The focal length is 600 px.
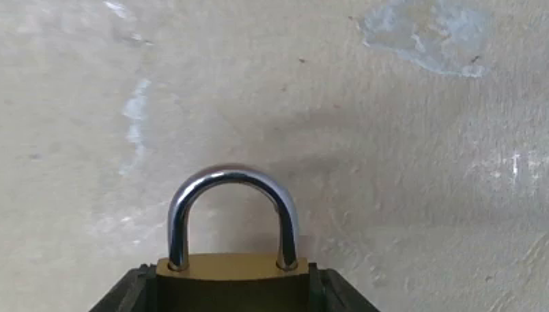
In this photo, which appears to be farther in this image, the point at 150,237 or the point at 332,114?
the point at 150,237

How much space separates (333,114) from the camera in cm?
15.9

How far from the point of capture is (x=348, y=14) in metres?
0.149

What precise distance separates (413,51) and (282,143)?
0.042 m

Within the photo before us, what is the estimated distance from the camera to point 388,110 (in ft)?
0.513

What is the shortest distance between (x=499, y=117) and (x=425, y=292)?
0.055m

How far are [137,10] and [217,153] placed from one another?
44 mm

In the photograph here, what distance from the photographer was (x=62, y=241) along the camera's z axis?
184 millimetres

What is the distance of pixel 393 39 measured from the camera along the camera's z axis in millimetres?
150

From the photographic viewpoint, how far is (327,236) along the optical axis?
0.561ft

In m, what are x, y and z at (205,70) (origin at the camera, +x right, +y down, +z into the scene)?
(-0.019, -0.023, 0.159)

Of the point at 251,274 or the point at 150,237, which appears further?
the point at 150,237

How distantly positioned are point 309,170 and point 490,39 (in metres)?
0.057

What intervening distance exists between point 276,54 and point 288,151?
2.7cm

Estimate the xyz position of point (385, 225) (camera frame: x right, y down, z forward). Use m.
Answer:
(0.031, 0.019, 0.168)

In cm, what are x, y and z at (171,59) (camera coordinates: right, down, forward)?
(-2.8, -2.6, 15.9)

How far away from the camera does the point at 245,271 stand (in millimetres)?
142

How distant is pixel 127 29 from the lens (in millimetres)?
157

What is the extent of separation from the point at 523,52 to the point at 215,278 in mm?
92

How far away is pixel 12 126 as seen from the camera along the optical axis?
17.2cm

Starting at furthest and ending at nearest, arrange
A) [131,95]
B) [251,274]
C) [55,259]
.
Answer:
[55,259], [131,95], [251,274]

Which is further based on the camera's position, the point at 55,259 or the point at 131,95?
the point at 55,259

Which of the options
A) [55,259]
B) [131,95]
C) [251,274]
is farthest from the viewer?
[55,259]
